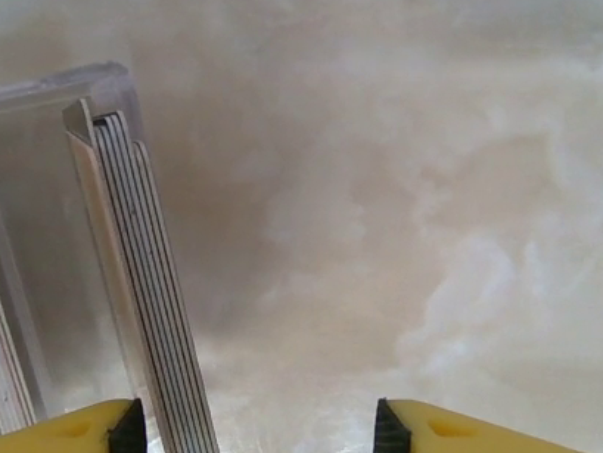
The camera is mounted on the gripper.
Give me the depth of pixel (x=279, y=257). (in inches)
6.5in
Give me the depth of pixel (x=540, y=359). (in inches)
7.0in
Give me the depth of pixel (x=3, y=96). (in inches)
5.8in
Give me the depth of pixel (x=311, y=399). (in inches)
6.9in
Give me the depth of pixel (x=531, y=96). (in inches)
6.3in
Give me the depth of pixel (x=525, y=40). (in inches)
6.1in
